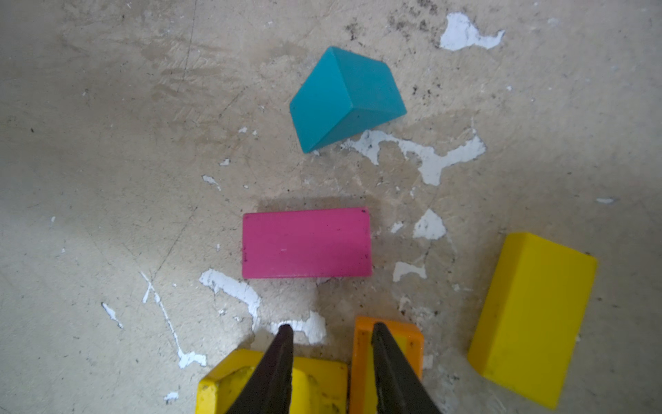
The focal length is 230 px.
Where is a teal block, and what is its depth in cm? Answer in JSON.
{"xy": [345, 96], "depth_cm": 9.8}
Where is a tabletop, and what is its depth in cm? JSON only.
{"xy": [107, 179], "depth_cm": 14.1}
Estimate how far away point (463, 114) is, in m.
0.119
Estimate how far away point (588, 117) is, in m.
0.112
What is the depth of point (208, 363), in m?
0.121
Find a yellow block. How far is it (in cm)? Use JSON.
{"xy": [322, 385], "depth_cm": 9.4}
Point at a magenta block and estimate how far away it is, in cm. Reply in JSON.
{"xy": [306, 242], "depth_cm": 10.6}
